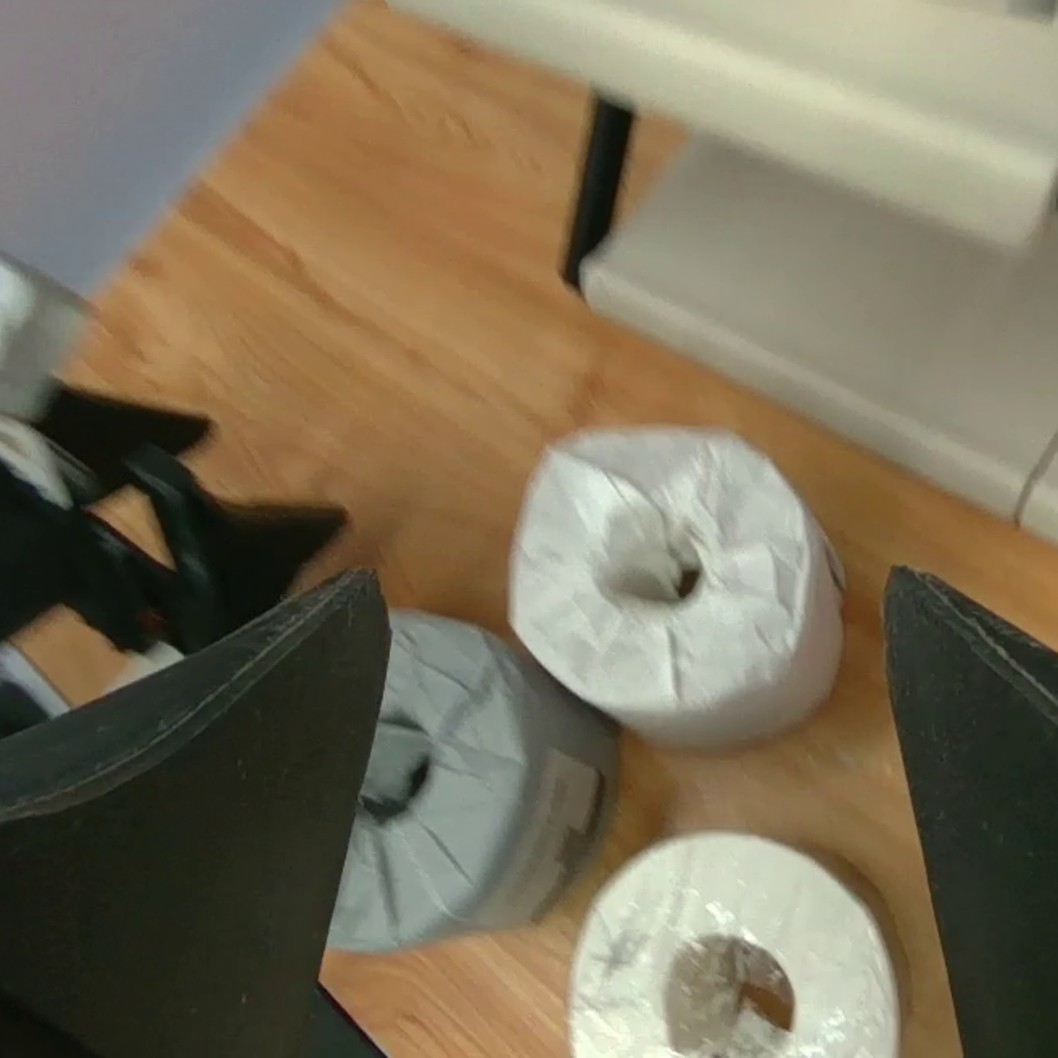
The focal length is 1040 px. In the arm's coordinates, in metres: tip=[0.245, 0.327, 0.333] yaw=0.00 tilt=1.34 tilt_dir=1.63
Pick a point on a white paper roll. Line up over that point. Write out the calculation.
White paper roll: at (736, 967)
Going straight down, the gripper lands at: (852, 842)
Offset right in the image: about -0.036 m
Offset up in the image: about -0.047 m
Image right, in the arm's axes = (cos(yaw), sin(yaw)) = (cos(0.00), sin(0.00)) = (1.000, 0.000)
Image up, in the arm's axes = (-sin(yaw), cos(yaw)) = (0.000, 1.000)
Move = offset right * image right + offset up * image up = -0.036 * (1.000, 0.000) + (-0.047) * (0.000, 1.000) = (-0.036, -0.047) m
Goal = tip + move = (0.245, 0.327) + (-0.036, -0.047) = (0.209, 0.280) m
Distance to move = sqrt((-0.036)^2 + (-0.047)^2) = 0.059 m
Lined up to begin with (within 0.02 m)? 0.059 >= 0.02, so no
